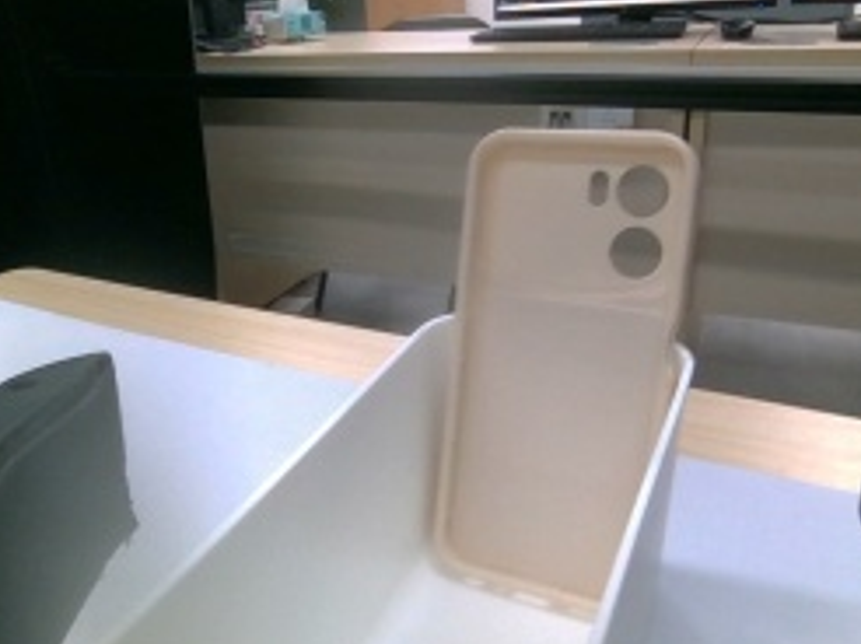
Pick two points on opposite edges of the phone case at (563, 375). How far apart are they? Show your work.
Physical size ~ 17.1 cm
Opposite edges: (542, 597), (587, 130)
Apparent size = sqrt((587 - 542)**2 + (597 - 130)**2) = 469 px
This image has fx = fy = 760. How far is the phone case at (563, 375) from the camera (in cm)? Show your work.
Distance = focal length * physical size / apparent size = 760 * 17.1 / 469 = 27.7 cm
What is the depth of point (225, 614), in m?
0.19
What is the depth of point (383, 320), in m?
2.10
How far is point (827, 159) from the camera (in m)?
1.27
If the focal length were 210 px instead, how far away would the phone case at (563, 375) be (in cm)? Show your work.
Distance = focal length * physical size / apparent size = 210 * 17.1 / 469 = 7.7 cm
